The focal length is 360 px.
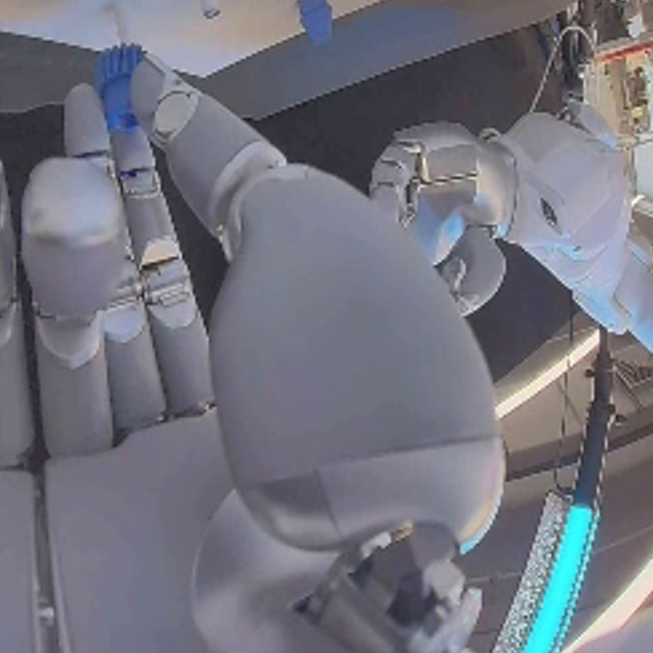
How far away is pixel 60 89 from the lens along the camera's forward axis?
0.586 feet

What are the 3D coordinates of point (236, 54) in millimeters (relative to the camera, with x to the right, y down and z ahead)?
(-69, -180, 256)

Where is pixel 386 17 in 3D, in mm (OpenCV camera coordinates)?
(69, -224, 288)

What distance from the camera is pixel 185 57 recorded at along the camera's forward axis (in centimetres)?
21.8

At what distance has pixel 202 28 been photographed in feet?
0.597

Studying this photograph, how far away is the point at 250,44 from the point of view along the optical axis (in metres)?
0.244

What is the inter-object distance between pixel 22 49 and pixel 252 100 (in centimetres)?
38.7

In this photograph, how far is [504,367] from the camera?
4.940 feet

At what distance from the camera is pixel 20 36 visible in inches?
4.12

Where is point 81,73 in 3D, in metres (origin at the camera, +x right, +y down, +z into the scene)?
(-0.162, -0.131, 0.176)

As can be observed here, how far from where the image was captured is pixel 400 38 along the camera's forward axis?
0.383 m

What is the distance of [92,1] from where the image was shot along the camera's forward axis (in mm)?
105

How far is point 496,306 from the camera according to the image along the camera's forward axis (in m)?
1.396
